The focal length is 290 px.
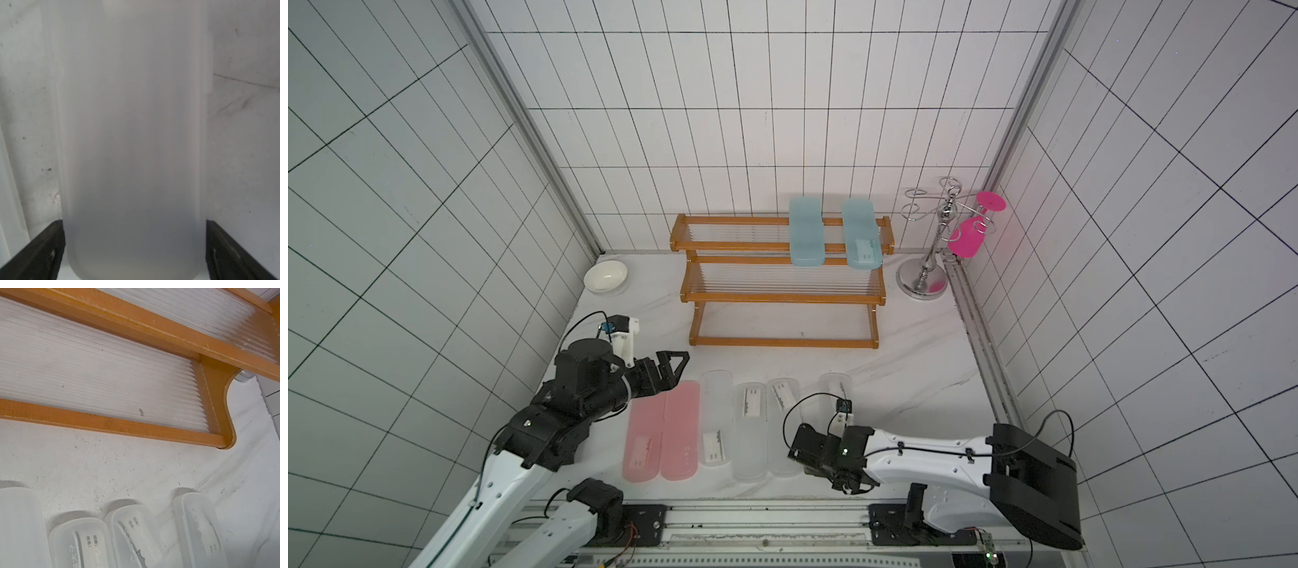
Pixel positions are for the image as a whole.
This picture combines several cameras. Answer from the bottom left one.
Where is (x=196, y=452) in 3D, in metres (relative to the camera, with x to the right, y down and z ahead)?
(0.089, 0.040, 0.555)

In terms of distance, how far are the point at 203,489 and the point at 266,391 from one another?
0.414 meters

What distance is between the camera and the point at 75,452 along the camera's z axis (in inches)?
14.57

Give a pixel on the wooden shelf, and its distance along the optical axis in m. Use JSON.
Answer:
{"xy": [78, 415], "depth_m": 0.364}

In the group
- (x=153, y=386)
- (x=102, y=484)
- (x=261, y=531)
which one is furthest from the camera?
(x=261, y=531)

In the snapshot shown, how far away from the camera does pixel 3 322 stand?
1.143 ft

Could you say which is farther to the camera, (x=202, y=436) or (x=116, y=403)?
(x=202, y=436)

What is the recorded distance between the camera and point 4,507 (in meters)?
0.268

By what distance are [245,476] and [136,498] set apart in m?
0.294

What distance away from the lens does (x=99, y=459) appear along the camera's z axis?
0.394m

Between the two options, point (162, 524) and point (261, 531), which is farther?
point (261, 531)

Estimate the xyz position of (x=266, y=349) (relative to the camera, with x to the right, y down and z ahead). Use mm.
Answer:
(166, -103, 473)

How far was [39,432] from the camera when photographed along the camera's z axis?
0.340m

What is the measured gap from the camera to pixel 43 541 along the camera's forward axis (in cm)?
29.2

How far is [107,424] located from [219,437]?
0.815 ft

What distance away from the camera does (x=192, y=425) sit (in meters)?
0.560

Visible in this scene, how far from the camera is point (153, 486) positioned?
1.475 feet

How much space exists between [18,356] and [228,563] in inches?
16.95
